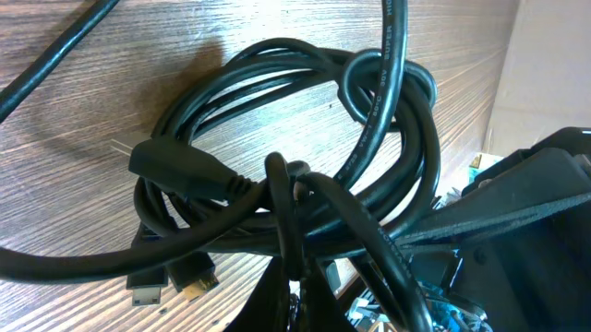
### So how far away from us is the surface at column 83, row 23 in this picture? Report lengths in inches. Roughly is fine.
5 in

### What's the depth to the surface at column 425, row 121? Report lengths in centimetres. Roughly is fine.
11 cm

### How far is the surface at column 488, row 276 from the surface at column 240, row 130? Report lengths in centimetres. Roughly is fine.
16 cm

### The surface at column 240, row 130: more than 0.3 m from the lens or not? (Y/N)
N

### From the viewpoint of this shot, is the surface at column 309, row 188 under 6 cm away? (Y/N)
N

